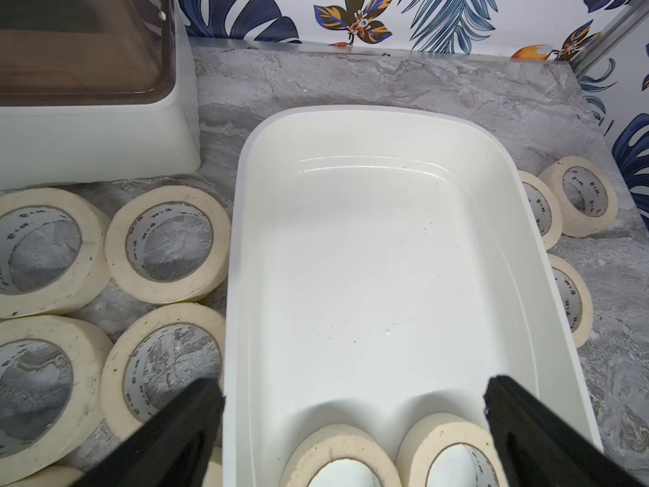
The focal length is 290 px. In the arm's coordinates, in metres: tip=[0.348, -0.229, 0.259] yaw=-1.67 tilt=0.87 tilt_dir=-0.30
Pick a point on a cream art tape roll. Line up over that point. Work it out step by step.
Cream art tape roll: pixel (23, 206)
Where the gripper would land: (300, 366)
Error right in the image: about -0.273 m
Error up in the image: about 0.134 m
Image right, in the arm's axes = (cos(yaw), sin(yaw)) = (cos(-1.67), sin(-1.67)) = (-0.099, -0.995)
Image up, in the arm's axes = (-sin(yaw), cos(yaw)) = (0.995, -0.099)
Move = error right * image right + error up * image up = -0.273 * (-0.099, -0.995) + 0.134 * (0.995, -0.099) = (0.160, 0.258) m
New position = tip + move = (0.348, -0.229) + (0.160, 0.258) = (0.508, 0.029) m
Length of the move = sqrt(0.160^2 + 0.258^2) = 0.304 m
Lined up already (within 0.02 m)? 0.304 >= 0.02, so no
